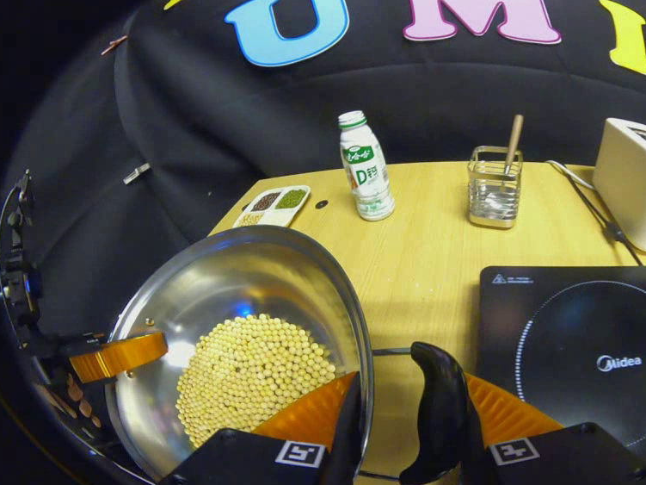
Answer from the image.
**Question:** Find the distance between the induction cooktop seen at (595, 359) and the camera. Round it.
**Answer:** roughly 14 cm

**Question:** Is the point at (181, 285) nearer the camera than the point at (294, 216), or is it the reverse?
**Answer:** the point at (181, 285)

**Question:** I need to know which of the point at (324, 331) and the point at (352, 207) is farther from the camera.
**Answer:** the point at (352, 207)

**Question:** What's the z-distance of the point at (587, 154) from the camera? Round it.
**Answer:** roughly 47 cm

